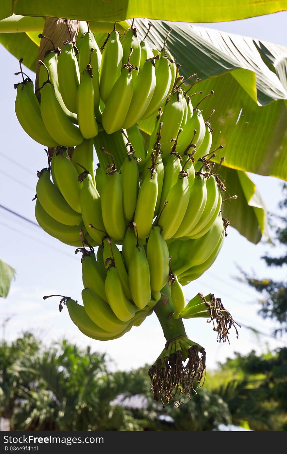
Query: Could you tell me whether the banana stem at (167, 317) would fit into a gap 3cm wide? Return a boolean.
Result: False
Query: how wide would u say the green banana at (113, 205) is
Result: 3.7cm.
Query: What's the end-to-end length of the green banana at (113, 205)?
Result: 13.6cm.
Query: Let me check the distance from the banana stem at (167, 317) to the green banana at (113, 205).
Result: 23.0cm.
